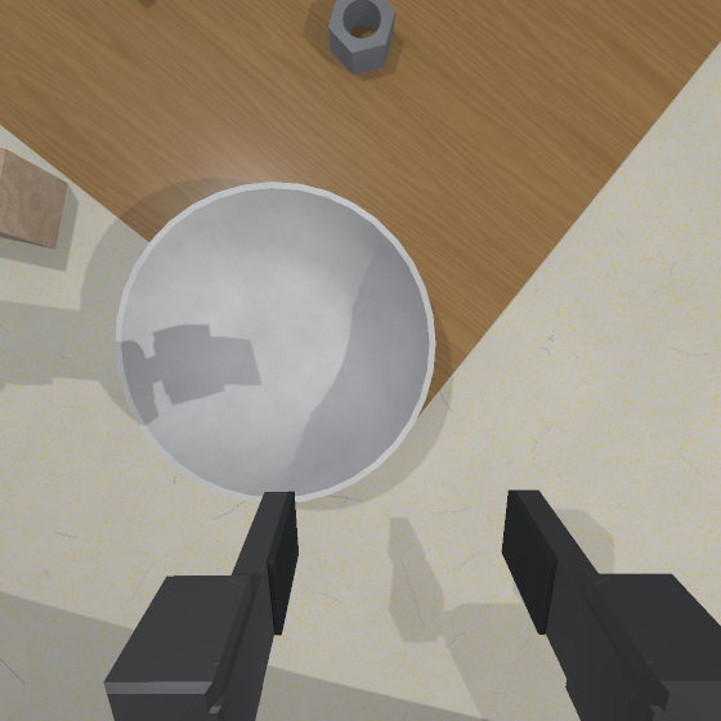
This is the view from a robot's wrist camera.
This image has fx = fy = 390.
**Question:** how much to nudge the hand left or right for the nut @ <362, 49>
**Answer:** left: 1.2 cm

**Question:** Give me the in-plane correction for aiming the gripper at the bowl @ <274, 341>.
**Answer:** left: 6.3 cm; up: 2.5 cm

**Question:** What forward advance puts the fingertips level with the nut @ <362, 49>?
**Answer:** 15.0 cm

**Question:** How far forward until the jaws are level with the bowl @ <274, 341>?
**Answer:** 12.3 cm

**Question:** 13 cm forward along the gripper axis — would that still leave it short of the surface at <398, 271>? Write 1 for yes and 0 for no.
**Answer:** 0

